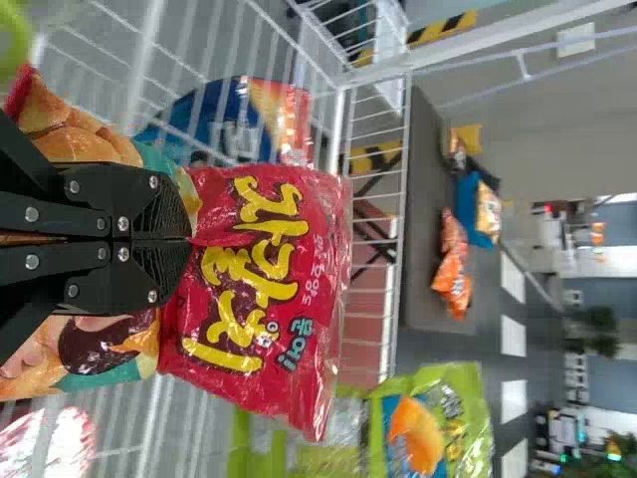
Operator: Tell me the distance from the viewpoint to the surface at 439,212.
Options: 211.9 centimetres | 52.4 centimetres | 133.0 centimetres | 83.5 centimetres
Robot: 133.0 centimetres
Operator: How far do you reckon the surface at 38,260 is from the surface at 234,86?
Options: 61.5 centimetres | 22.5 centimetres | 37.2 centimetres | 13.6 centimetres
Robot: 37.2 centimetres
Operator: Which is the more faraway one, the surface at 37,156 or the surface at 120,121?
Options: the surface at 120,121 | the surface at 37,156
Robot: the surface at 120,121
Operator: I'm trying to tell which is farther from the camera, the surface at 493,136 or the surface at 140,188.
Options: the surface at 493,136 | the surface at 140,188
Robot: the surface at 493,136
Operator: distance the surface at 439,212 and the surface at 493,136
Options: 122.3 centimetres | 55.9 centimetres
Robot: 55.9 centimetres
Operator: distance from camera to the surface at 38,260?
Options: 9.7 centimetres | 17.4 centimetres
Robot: 9.7 centimetres
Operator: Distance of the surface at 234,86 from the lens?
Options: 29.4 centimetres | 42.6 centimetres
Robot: 42.6 centimetres
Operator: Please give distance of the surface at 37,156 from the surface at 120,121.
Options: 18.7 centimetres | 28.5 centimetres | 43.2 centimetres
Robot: 18.7 centimetres
